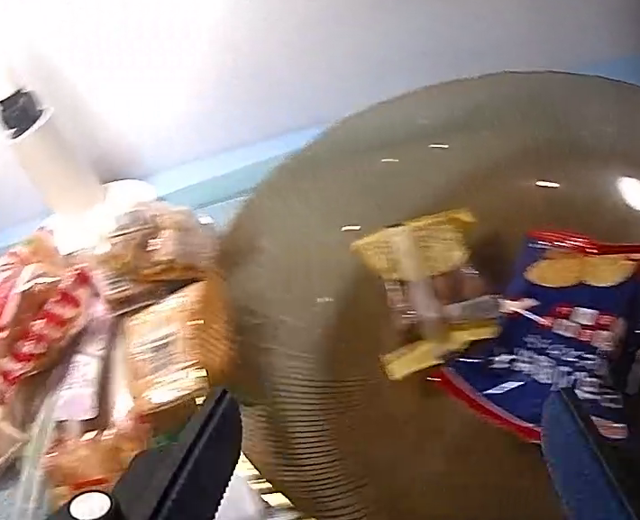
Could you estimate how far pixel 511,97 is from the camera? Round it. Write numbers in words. thirty centimetres
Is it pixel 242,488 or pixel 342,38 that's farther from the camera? pixel 342,38
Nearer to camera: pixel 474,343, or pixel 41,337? pixel 474,343
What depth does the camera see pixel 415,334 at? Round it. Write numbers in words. twenty-six centimetres
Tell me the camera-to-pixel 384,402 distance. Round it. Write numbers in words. twenty-five centimetres
